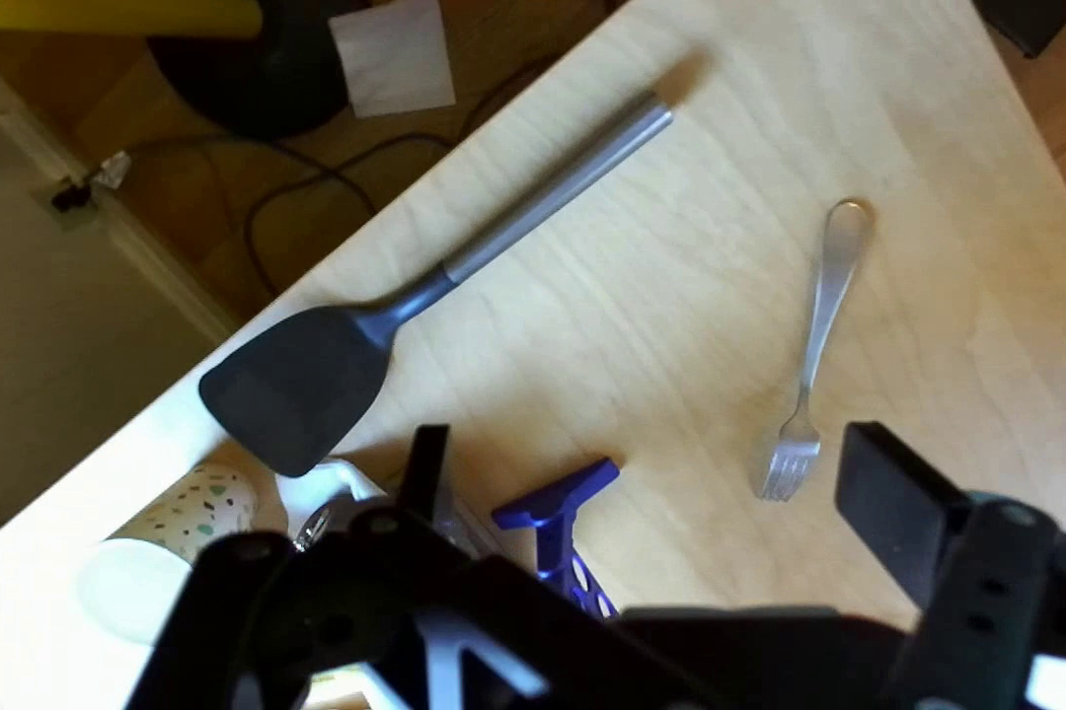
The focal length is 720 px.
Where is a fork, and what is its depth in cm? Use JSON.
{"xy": [831, 287], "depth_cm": 44.7}
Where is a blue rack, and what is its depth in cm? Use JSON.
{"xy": [559, 508], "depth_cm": 50.0}
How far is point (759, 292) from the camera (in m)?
0.456
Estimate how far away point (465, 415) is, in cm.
50.6
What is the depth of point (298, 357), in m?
0.469
